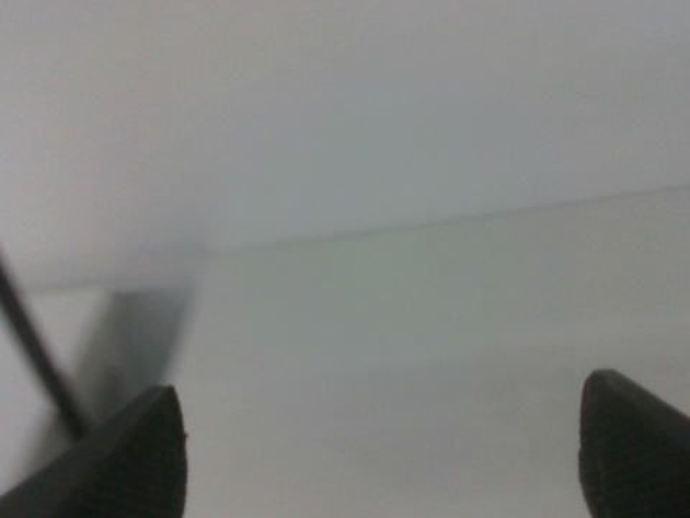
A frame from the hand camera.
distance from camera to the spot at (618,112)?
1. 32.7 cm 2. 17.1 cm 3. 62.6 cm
3
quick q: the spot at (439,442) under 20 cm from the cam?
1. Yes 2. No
2
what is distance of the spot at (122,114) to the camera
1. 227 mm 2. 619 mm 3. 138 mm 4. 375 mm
2
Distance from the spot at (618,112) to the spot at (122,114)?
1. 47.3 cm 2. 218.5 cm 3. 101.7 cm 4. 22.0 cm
1
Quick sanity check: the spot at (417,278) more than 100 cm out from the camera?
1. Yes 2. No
2
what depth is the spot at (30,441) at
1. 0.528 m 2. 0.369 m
1
